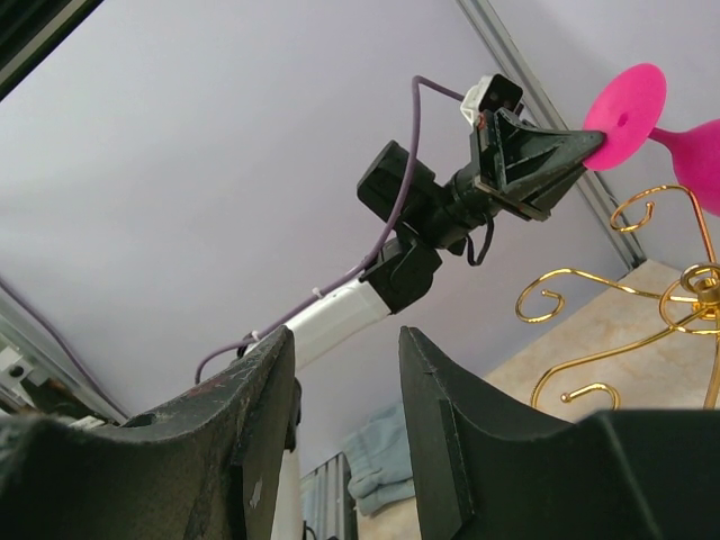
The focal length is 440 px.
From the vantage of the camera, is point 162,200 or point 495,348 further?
point 495,348

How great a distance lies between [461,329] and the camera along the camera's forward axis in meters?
0.90

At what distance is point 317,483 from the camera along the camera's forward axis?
3.123ft

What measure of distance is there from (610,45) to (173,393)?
3.141 ft

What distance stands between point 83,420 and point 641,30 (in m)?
1.12

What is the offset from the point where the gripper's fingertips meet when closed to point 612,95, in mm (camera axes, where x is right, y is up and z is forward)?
(185, 149, 165)

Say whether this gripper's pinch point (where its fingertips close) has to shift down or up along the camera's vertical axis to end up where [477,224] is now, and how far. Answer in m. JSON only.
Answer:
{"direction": "up", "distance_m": 0.070}

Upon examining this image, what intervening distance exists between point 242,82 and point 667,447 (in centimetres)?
81.3

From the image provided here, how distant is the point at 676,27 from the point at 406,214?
1.071 feet

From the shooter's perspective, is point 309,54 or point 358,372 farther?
point 358,372

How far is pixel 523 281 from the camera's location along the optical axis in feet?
2.88

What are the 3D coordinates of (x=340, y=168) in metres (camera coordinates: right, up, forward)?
(-0.035, 0.189, 0.789)

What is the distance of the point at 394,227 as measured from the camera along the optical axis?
18.44 inches

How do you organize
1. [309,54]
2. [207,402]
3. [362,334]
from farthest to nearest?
1. [362,334]
2. [309,54]
3. [207,402]

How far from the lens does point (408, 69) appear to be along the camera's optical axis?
2.437 feet

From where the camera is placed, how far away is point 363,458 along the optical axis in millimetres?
837

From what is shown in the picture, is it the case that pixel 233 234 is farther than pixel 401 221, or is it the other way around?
pixel 233 234

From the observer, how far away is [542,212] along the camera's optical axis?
0.39 m

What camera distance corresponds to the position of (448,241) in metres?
0.47

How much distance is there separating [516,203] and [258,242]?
55.2 centimetres

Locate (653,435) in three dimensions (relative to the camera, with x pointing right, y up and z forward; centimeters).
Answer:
(2.2, -1.2, 3.3)

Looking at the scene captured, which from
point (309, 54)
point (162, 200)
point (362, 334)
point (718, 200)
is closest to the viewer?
point (718, 200)

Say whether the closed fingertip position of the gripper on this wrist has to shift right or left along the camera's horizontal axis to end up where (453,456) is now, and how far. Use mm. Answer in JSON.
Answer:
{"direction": "right", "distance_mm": 19}

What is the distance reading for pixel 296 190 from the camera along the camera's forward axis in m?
0.80

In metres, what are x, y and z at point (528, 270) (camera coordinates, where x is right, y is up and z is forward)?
(0.331, 0.006, 0.866)

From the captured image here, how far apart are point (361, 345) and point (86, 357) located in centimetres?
56.0

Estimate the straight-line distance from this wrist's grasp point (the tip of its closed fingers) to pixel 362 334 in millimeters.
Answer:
753
